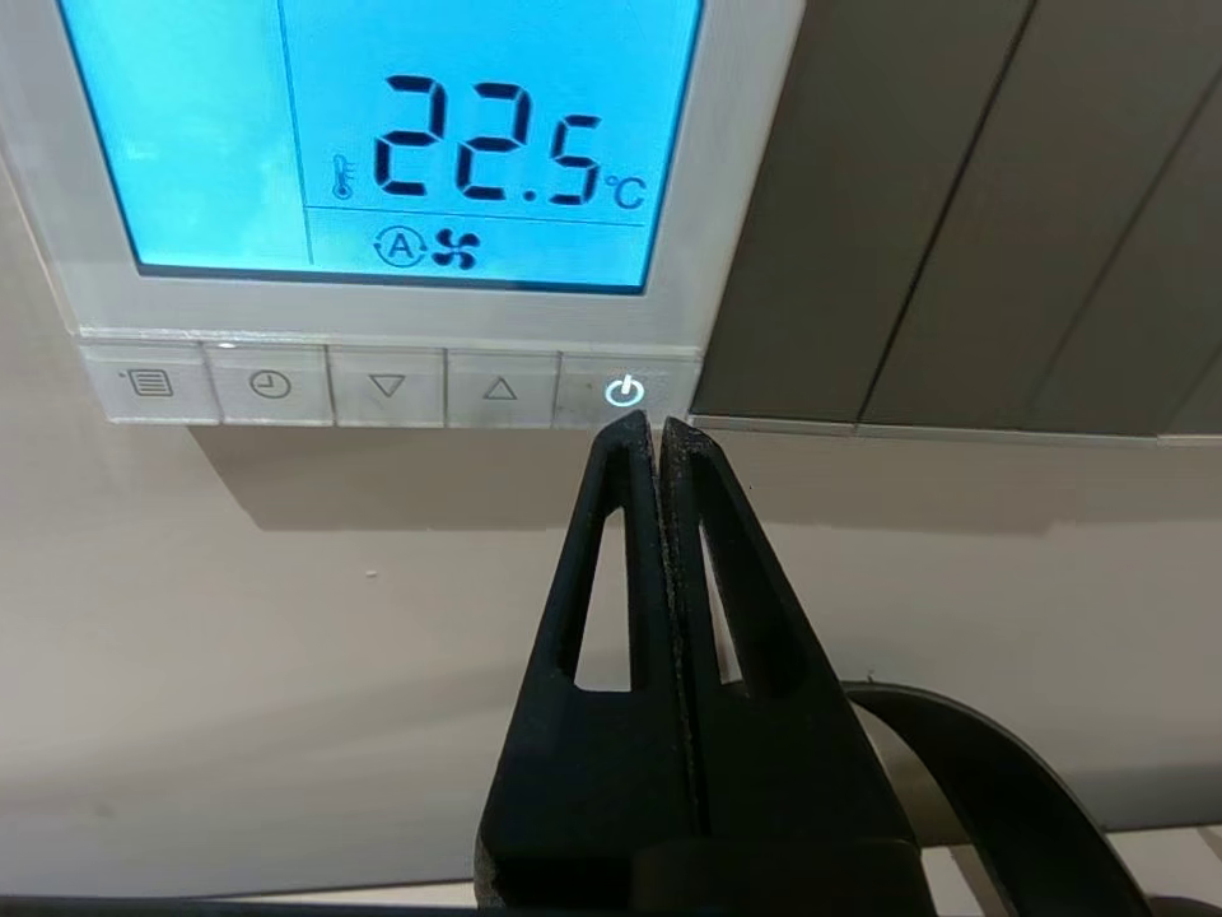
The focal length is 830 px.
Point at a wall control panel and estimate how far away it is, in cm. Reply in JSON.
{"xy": [721, 164], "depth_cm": 10.4}
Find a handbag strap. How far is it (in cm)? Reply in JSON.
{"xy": [983, 776], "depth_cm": 23.1}
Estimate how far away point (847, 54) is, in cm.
9.8
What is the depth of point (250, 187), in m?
0.099
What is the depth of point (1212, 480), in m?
0.187
